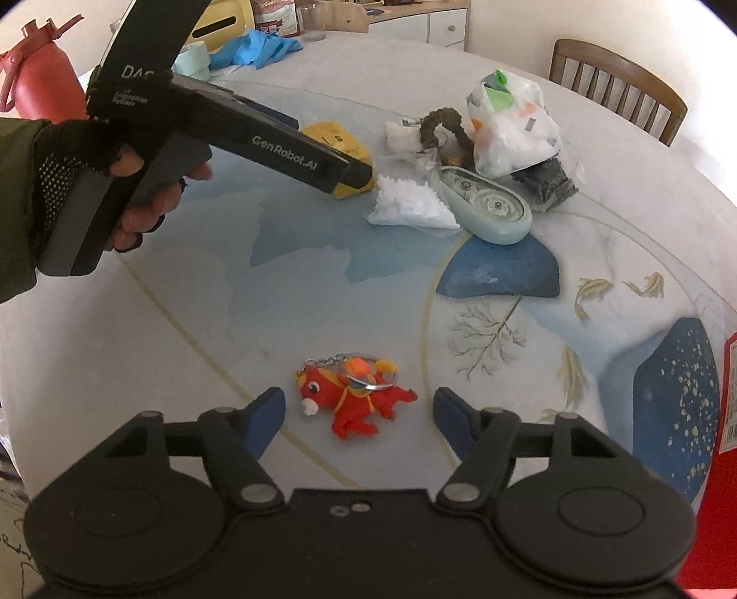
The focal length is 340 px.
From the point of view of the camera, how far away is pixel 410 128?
249 mm

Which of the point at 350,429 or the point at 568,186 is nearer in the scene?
the point at 350,429

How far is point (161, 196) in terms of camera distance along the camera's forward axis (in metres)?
0.160

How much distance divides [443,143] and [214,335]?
0.717ft

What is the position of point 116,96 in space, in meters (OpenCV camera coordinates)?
(-0.109, -0.097, 0.098)

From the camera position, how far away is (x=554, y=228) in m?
0.224

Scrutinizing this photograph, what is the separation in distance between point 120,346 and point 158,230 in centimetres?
10.7

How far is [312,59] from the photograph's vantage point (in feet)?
1.437

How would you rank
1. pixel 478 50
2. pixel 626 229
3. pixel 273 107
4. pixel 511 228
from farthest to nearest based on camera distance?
pixel 478 50, pixel 273 107, pixel 626 229, pixel 511 228

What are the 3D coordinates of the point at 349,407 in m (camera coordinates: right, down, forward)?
(-0.006, 0.042, 0.154)

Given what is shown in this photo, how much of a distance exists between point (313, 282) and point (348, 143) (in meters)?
0.111

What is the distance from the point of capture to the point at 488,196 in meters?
0.223

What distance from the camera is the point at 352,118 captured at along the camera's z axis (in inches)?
12.30

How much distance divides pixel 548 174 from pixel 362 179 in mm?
142

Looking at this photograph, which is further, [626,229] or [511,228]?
[626,229]

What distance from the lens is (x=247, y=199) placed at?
252 mm

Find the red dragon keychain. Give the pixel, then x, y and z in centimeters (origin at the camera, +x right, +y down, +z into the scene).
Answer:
[352, 396], at (-0.4, 3.8, 15.5)

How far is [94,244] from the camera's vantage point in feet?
0.484
